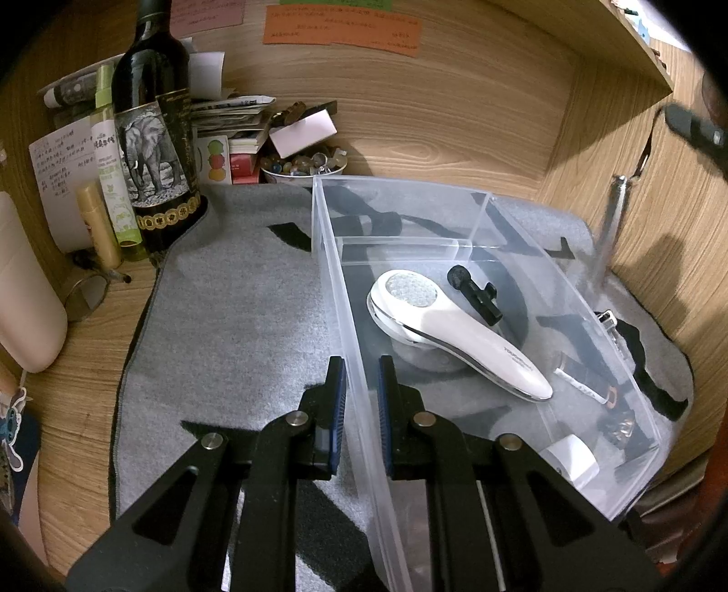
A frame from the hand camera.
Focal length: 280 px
grey mat position in the image ... (x=236, y=318)
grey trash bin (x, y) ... Grey trash bin not found
distance camera to the surface at (x=212, y=292) ... 200 mm
the surface at (x=513, y=228) observed depth ... 203 mm
distance camera to the wine bottle ... 139 mm
